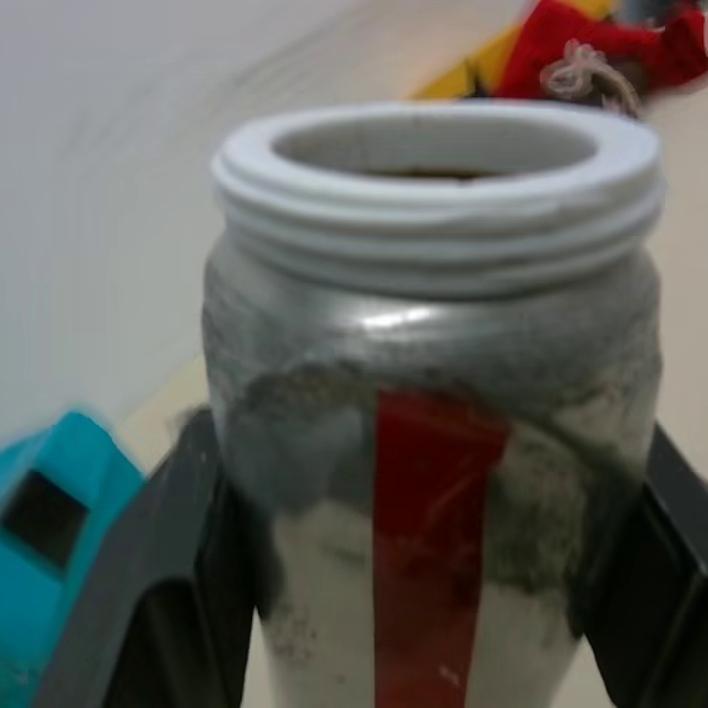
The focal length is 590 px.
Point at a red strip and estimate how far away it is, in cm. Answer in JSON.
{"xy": [412, 605], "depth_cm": 6.2}
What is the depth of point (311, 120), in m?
0.069
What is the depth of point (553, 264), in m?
0.056
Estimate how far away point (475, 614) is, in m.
0.062
